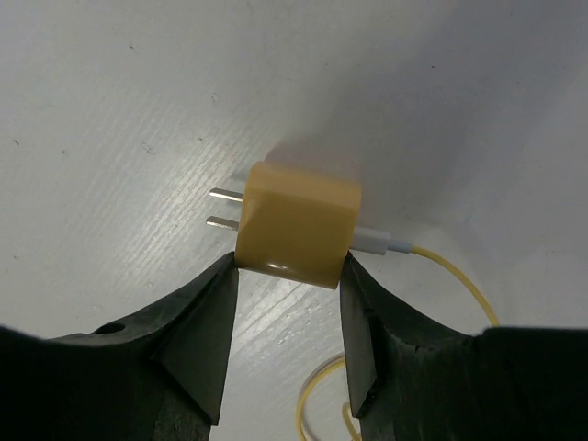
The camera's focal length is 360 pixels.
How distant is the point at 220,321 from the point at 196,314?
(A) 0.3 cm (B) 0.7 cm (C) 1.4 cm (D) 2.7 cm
(D)

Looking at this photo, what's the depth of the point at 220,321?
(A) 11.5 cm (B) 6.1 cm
(A)

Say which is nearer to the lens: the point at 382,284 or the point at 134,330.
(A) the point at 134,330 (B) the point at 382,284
(A)

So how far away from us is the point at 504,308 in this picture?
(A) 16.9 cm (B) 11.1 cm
(A)

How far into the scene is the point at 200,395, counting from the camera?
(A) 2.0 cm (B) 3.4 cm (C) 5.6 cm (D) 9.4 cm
(D)

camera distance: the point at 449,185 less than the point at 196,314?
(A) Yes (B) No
(B)

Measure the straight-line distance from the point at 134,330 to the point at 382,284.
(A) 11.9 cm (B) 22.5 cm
(A)

